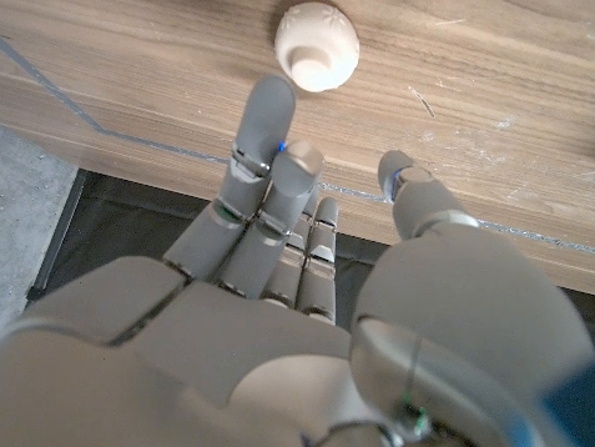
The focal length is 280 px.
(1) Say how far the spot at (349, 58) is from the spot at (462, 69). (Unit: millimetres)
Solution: 71 millimetres
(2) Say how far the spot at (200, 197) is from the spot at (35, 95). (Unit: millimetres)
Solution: 313 millimetres
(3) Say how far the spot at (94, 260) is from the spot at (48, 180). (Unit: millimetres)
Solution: 176 millimetres
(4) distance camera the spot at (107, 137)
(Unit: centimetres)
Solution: 41.3 centimetres
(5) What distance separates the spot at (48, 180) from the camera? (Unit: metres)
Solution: 0.592 metres
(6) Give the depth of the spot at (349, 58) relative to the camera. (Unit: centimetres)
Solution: 16.2 centimetres
